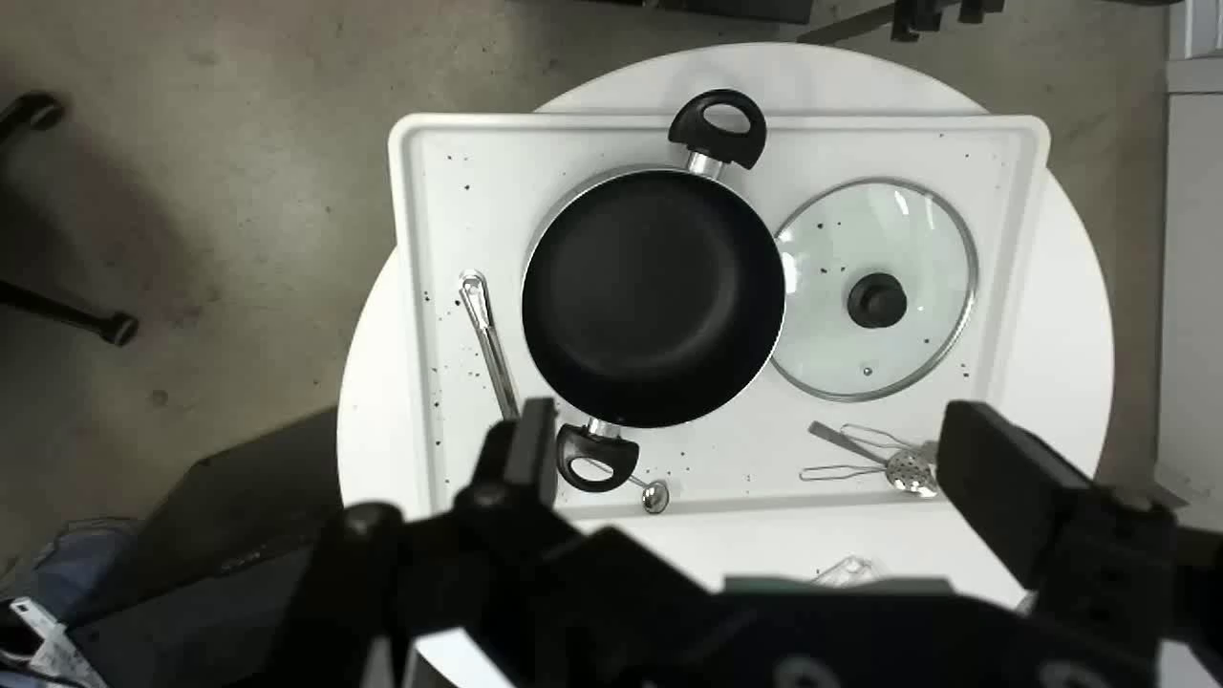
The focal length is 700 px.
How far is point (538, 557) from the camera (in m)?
0.098
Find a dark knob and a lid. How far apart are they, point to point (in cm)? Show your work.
Dark knob: at (876, 304), depth ≈ 73.6 cm
Lid: at (876, 249), depth ≈ 74.8 cm
Offset across the image ≈ 5.9 cm
Depth offset = 74.8 - 73.6 = 1.2 cm
Straight-line distance = √(offset across the image² + depth offset²) = √(5.9² + 1.2²) = 6.0 cm
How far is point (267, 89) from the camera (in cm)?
136.3
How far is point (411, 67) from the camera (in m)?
1.365
